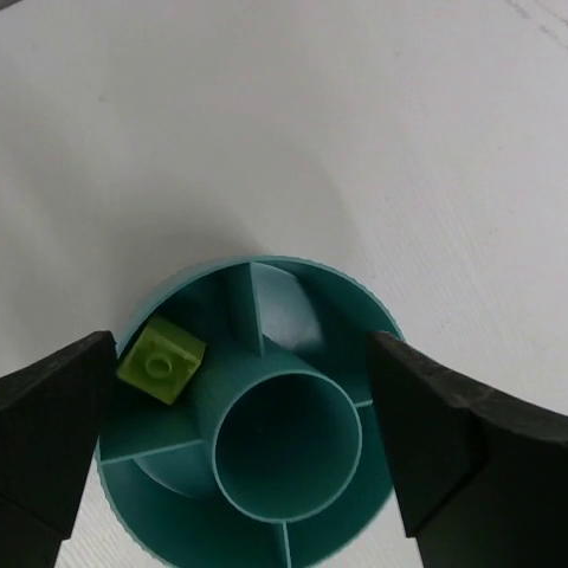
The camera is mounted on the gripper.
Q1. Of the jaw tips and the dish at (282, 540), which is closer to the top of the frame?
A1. the jaw tips

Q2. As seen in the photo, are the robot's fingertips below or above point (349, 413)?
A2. above

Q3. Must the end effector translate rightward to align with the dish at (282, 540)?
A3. yep

